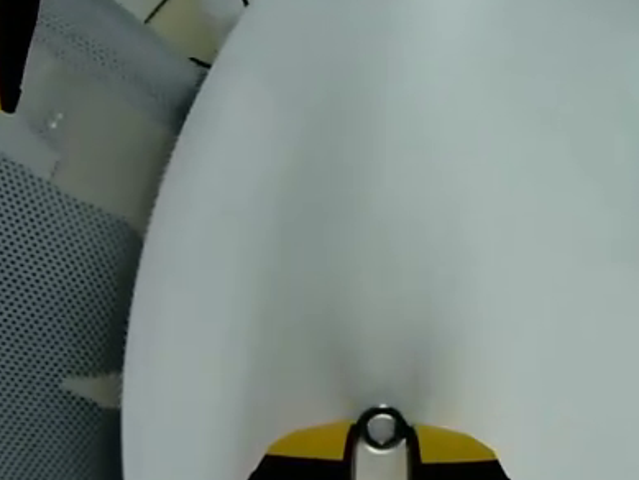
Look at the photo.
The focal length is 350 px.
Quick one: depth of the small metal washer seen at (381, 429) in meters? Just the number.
0.112
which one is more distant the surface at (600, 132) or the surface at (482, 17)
surface at (482, 17)
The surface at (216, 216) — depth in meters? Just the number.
0.157
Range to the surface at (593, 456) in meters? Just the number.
0.088
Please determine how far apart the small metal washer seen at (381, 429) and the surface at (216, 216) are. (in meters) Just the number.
0.115
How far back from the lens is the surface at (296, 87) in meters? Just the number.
0.176
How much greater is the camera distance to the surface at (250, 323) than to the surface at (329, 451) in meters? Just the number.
0.056
